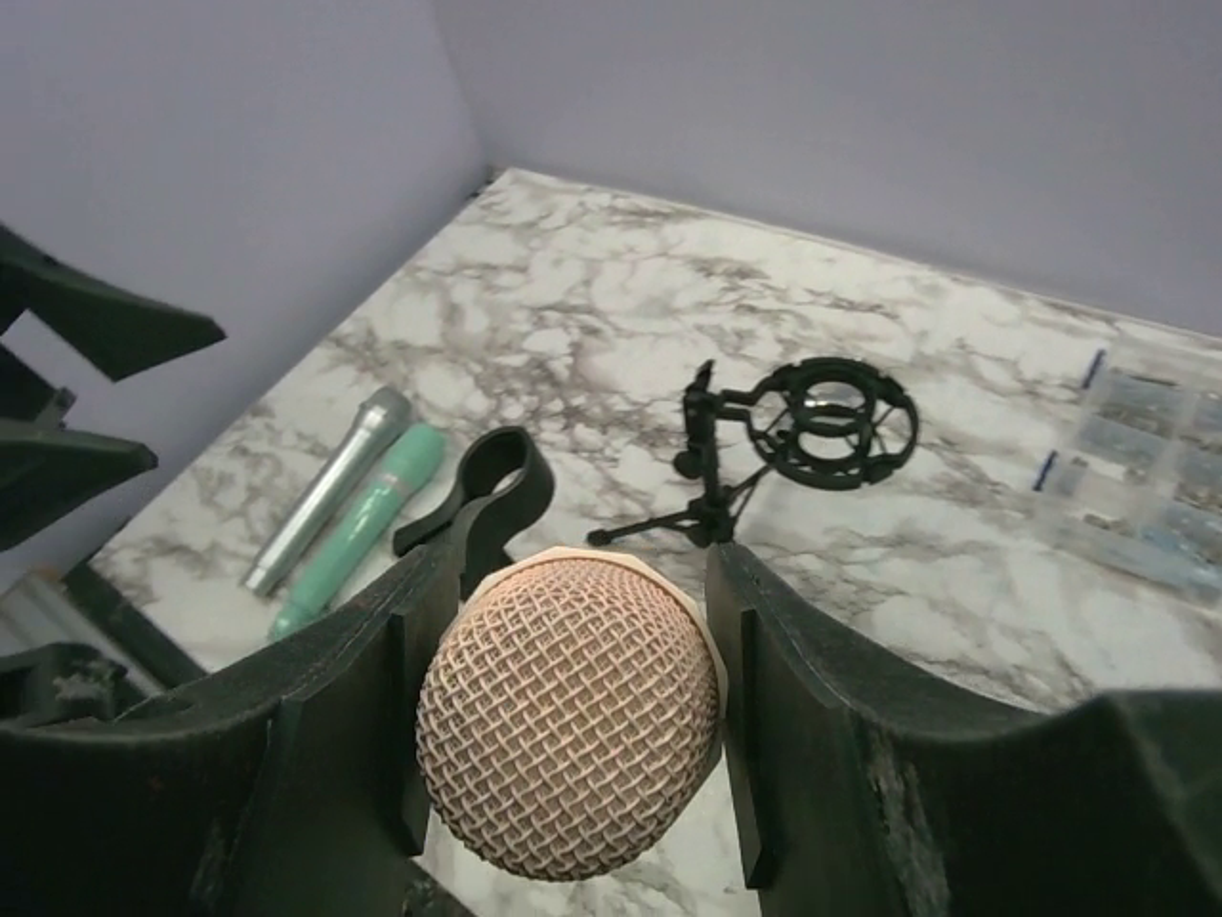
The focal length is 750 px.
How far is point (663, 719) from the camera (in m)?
0.11
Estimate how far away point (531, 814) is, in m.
0.10
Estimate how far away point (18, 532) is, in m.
0.31
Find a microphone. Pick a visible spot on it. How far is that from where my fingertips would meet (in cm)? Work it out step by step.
Where the fingertips would meet: pixel (585, 562), depth ≈ 14.9 cm
Microphone: pixel (569, 711), depth ≈ 10.6 cm
Forward = object depth - fingertip depth = 10.6 - 14.9 = -4.3 cm
Right of the fingertips ≈ 0.0 cm
Down from the fingertips ≈ 1.5 cm
Distance = sqrt(forward^2 + right^2 + down^2) = sqrt((-4.3)^2 + 0.0^2 + 1.5^2) = 4.6 cm
